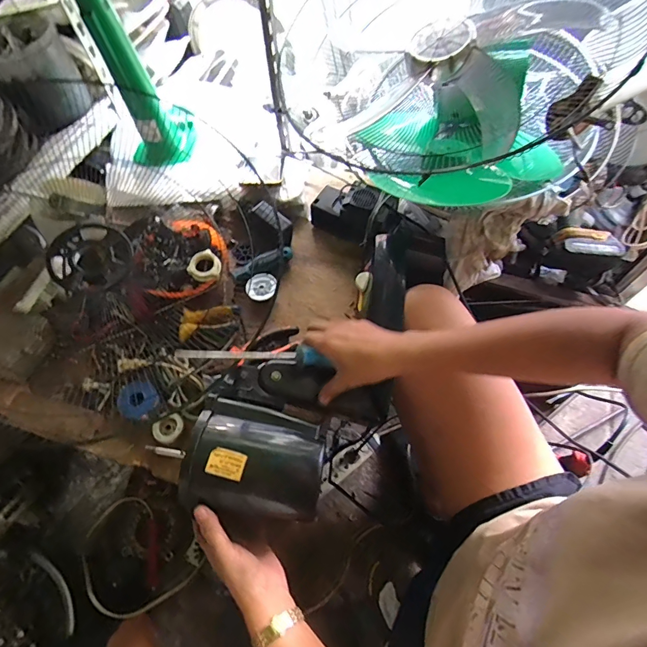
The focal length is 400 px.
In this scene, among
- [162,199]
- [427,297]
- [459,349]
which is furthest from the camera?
[162,199]

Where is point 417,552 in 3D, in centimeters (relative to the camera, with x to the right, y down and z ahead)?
(18.1, 44.1, 77.0)

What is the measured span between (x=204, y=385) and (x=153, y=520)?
1.329 feet

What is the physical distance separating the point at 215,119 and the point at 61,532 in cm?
94.3

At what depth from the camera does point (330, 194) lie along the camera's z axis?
718mm

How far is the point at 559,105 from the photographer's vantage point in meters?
0.570

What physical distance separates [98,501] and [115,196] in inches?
23.83

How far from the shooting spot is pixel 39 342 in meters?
0.590

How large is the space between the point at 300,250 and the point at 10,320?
46.6 cm

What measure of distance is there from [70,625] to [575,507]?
822 mm

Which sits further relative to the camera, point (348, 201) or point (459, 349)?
point (348, 201)

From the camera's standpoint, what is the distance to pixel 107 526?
0.789 metres

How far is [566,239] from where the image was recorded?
71.8cm

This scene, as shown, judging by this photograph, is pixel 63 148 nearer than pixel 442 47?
No

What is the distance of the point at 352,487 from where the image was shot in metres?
0.838

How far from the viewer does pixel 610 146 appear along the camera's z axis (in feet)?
2.398

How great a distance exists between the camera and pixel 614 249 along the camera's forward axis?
0.707m

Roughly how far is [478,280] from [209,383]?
547 millimetres

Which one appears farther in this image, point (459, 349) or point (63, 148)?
point (63, 148)

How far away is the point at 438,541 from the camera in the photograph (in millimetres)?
773

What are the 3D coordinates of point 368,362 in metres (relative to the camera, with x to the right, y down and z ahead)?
(0.052, 0.046, 0.469)

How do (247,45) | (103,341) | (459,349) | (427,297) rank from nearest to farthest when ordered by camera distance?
(459,349) → (427,297) → (103,341) → (247,45)

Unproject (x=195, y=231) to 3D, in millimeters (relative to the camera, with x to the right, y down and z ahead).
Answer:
(-220, -159, 689)
